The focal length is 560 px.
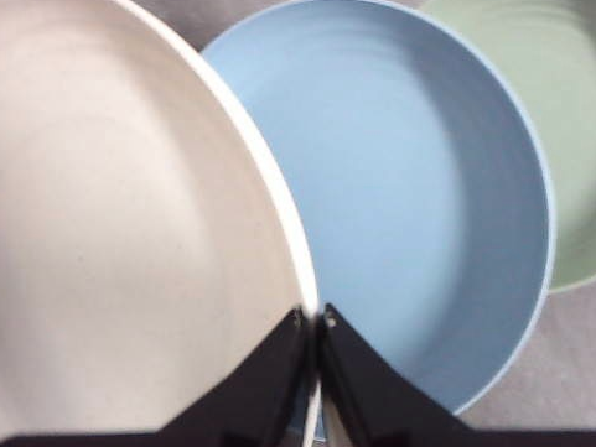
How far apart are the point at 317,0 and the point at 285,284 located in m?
0.149

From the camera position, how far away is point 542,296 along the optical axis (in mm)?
211

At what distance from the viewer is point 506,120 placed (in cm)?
21.3

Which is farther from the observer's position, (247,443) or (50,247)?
(50,247)

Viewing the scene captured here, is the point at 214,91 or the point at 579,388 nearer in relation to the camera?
the point at 214,91

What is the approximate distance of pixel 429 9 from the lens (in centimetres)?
34.9

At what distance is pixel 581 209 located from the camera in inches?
13.47

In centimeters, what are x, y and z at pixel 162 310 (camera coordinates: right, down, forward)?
(-4.1, 2.6, 17.3)

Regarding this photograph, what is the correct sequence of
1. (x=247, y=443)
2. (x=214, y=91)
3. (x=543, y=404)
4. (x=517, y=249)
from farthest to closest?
(x=543, y=404)
(x=517, y=249)
(x=214, y=91)
(x=247, y=443)

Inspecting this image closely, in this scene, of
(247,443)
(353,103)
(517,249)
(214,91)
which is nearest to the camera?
(247,443)

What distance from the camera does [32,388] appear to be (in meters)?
0.207

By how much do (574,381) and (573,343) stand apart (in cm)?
3.0

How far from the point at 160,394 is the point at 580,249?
0.889ft

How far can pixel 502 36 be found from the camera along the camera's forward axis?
34.7 centimetres

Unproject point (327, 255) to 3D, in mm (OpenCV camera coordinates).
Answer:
(15, 16, 279)

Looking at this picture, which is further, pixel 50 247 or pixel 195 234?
pixel 50 247

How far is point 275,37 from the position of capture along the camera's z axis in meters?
0.261

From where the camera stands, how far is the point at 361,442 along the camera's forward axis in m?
0.079

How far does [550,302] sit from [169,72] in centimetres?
39.0

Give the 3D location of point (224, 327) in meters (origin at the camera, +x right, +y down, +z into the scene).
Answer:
(-0.021, 0.030, 0.163)

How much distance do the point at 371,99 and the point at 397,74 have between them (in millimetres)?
17

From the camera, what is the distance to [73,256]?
0.188 metres
